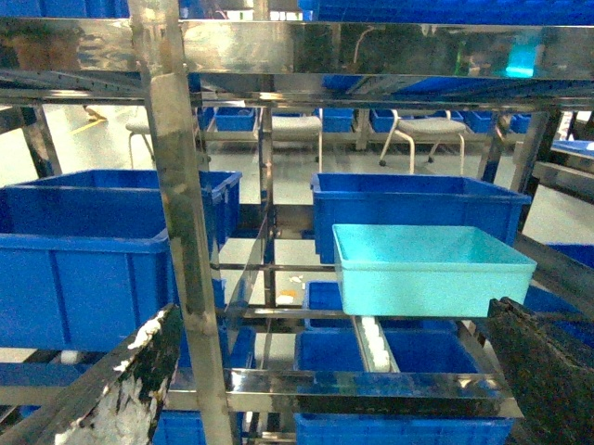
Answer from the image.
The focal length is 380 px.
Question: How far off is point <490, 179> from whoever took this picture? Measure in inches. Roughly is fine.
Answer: 43 in

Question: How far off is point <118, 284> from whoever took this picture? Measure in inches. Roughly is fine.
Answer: 19 in

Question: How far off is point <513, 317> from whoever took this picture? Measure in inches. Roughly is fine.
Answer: 4 in

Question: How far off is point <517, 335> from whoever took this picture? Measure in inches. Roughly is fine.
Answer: 4 in

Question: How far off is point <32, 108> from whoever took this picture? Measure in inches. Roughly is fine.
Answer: 39 in

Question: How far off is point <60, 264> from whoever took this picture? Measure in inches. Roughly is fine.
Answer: 19 in

